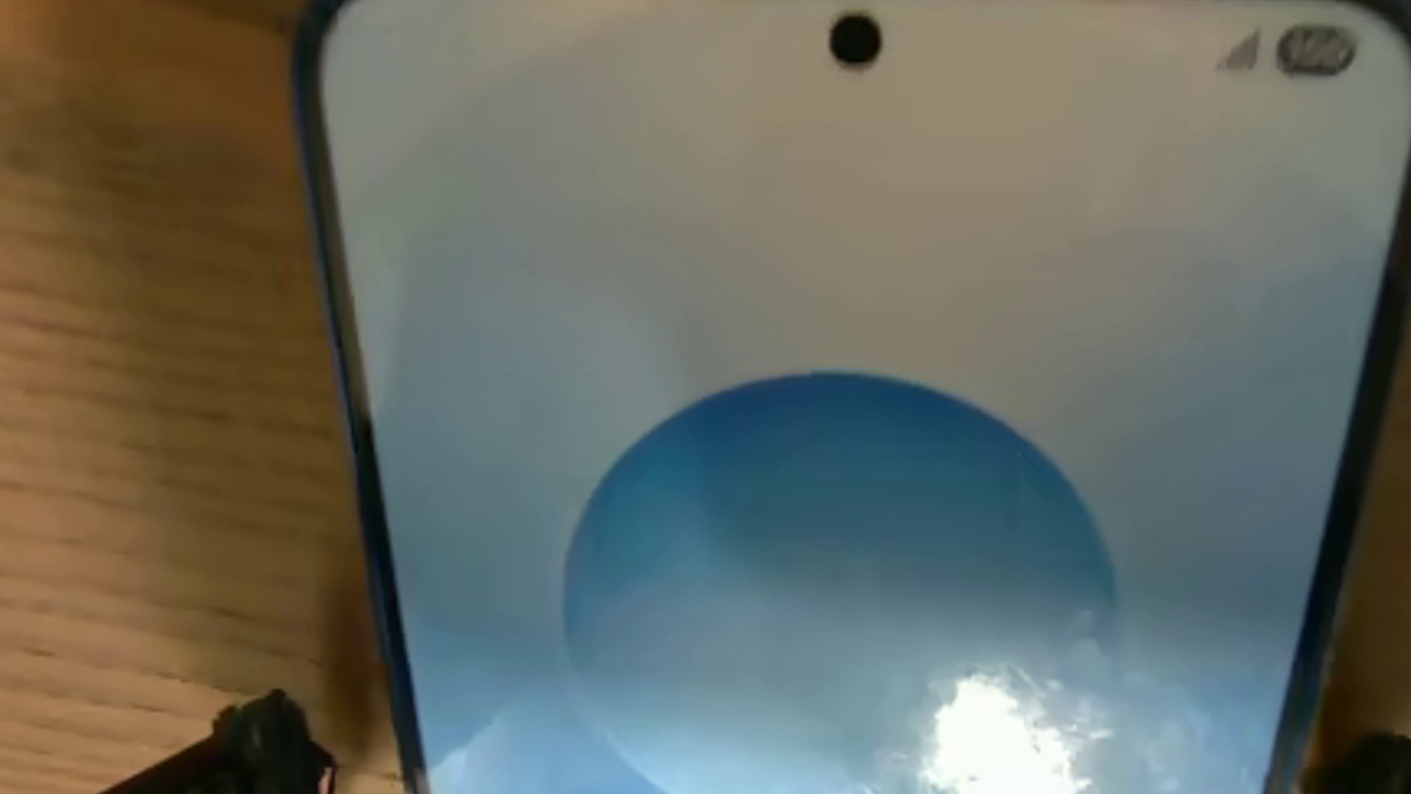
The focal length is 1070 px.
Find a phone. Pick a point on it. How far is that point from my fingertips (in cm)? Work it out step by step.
Where the fingertips would meet: at (808, 792), depth: about 9.5 cm
Phone: at (871, 260), depth: about 7.2 cm
Ahead = object depth - fingertip depth = 7.2 - 9.5 = -2.3 cm
Right of the fingertips: about 0.4 cm
Down from the fingertips: about -4.4 cm
Straight-line distance = sqrt(ahead^2 + right^2 + down^2) = sqrt((-2.3)^2 + 0.4^2 + (-4.4)^2) = 5.0 cm
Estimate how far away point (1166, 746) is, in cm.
8.7
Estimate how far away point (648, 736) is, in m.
0.089
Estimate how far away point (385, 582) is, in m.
0.086
